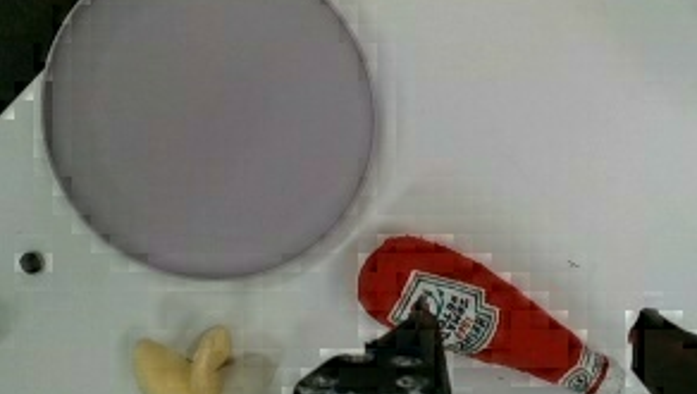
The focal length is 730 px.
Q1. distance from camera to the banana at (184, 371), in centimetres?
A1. about 54.5 cm

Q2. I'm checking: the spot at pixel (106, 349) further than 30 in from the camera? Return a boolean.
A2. false

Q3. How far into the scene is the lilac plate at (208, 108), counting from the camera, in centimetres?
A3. about 55.1 cm

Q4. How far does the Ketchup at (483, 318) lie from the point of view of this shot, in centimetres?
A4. about 51.8 cm

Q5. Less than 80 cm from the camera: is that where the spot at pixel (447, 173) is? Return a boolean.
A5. true

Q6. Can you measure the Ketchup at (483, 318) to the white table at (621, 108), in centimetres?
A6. about 19.2 cm

